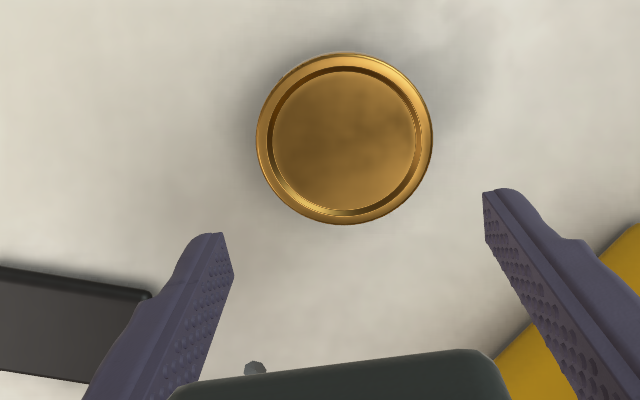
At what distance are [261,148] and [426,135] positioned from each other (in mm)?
69

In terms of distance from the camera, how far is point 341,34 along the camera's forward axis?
24.8 cm

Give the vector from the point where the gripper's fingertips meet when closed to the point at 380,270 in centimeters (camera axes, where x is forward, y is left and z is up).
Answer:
(12.5, -2.3, -2.8)

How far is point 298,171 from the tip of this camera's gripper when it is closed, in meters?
0.068

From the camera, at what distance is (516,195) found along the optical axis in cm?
15.3

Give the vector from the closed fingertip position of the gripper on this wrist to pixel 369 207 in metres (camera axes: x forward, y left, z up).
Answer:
(0.065, -0.011, 0.008)

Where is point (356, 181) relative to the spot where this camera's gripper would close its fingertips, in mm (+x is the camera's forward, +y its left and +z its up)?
(61, -5, 19)

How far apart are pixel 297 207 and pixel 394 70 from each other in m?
0.071

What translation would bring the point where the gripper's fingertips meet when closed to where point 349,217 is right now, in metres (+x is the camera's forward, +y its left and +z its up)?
(0.065, -0.002, 0.004)

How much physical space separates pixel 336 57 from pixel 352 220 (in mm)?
70

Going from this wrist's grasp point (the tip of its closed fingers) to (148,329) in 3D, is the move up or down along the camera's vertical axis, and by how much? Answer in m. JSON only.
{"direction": "down", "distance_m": 0.018}

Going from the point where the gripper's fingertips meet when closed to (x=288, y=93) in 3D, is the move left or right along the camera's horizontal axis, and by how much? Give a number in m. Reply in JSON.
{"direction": "left", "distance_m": 0.023}

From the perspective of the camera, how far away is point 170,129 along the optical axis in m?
0.268

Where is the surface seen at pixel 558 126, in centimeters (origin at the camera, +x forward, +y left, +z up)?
(26.1, -11.7, 3.6)

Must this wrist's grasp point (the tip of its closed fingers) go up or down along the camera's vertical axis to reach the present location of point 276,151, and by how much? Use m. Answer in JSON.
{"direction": "up", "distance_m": 0.032}

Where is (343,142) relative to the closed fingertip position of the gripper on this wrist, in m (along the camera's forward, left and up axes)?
(0.055, 0.001, 0.035)

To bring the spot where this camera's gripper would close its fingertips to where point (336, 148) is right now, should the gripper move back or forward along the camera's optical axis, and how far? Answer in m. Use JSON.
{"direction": "forward", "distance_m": 0.056}

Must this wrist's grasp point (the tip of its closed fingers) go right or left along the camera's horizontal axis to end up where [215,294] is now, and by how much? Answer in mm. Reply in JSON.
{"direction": "left", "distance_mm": 40}

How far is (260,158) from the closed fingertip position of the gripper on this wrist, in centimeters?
7.3

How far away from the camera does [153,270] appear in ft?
0.977
